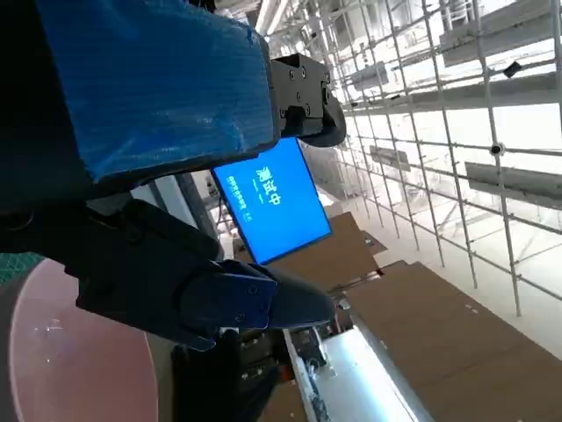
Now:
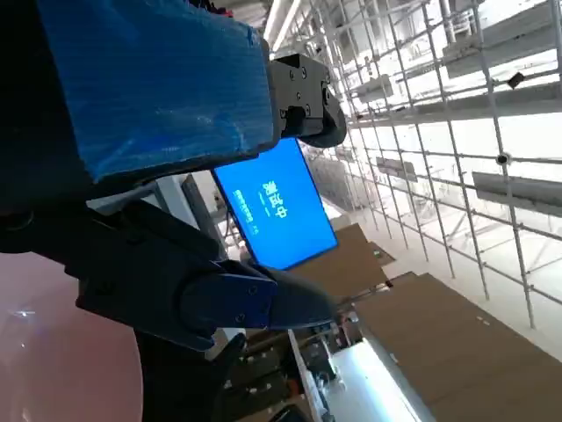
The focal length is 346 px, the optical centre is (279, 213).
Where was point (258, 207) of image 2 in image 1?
[252, 194]
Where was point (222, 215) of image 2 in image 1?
[215, 202]
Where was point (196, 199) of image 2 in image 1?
[188, 185]
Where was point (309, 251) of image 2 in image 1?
[303, 239]
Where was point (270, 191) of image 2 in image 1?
[263, 177]
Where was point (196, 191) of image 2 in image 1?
[188, 176]
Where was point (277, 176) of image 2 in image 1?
[272, 162]
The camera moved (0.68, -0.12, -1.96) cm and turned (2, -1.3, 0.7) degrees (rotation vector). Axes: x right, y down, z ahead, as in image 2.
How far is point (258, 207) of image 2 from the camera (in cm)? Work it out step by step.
Match in image 1: (252, 194)
Lens distortion: small
Corrected for the turn = (252, 194) rotated by (-2, 1.3, -0.7) degrees = (260, 206)
Disparity in x = 260 − 258 = 2 px, too small to triangulate
Estimated depth ≈ 139.0 cm
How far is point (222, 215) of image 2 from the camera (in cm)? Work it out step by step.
Match in image 1: (215, 202)
Lens distortion: small
Corrected for the turn = (215, 202) rotated by (-2, 1.3, -0.7) degrees = (223, 215)
Disparity in x = 223 − 222 = 1 px, too small to triangulate
Estimated depth ≈ 148.7 cm
